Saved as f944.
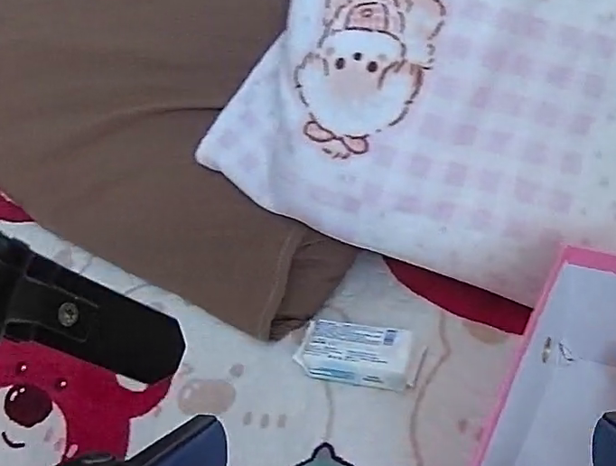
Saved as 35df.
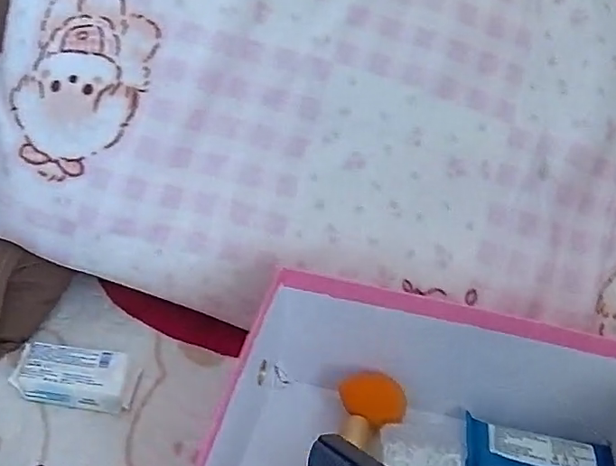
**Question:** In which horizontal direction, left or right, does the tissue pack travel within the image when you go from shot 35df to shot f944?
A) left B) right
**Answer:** B

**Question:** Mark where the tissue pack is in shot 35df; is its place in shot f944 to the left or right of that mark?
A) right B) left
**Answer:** A

